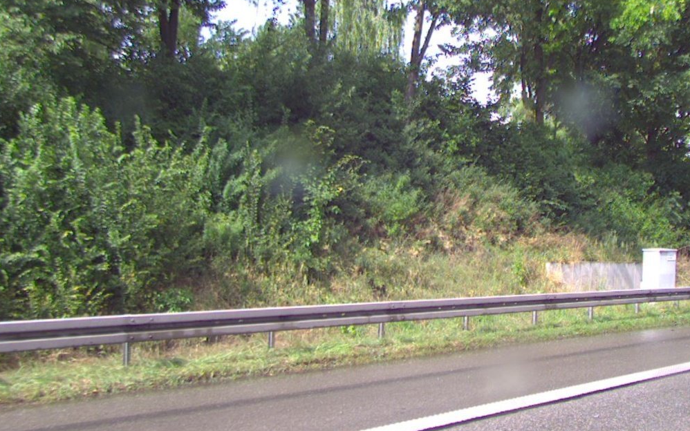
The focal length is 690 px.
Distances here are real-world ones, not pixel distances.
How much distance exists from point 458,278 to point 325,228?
377 cm

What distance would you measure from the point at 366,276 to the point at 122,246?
545 centimetres

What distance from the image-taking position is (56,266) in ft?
33.2

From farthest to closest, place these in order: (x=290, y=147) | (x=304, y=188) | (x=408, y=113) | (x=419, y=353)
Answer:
(x=408, y=113), (x=290, y=147), (x=304, y=188), (x=419, y=353)

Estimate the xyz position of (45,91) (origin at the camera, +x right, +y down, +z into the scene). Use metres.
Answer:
(-5.43, -2.16, 12.83)

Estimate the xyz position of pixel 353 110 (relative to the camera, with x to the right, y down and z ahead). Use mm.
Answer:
(255, -2806, 19321)

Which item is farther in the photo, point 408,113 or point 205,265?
point 408,113

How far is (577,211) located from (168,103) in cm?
1342

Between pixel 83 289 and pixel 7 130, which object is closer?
pixel 83 289

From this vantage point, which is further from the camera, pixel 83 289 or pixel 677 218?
pixel 677 218

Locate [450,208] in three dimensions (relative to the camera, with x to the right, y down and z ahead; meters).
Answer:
(2.95, -0.17, 19.05)

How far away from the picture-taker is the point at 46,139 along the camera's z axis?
11.6 meters

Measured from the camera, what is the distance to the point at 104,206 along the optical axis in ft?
34.6

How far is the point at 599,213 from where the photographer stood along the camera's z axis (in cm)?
2257

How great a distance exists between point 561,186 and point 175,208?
46.5 feet

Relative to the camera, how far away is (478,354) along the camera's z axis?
35.4 feet

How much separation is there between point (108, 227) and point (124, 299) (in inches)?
45.7

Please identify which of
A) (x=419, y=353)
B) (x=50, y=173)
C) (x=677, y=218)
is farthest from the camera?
(x=677, y=218)

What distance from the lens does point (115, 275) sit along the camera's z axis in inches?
426

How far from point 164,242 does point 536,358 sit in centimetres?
654

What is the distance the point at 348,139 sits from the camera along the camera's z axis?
17.9 metres

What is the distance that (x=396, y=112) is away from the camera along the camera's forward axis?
20664 millimetres

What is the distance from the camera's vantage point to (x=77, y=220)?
10738mm
